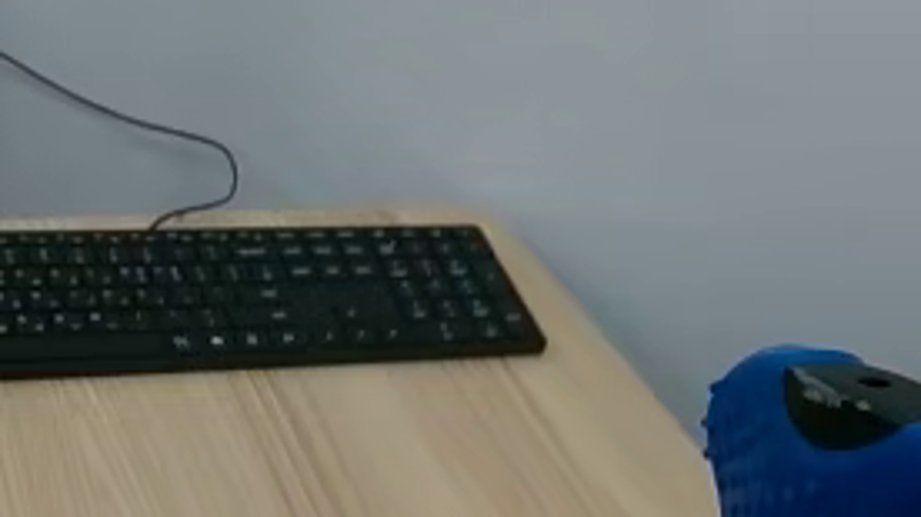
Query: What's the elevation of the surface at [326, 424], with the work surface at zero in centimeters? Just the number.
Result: 0
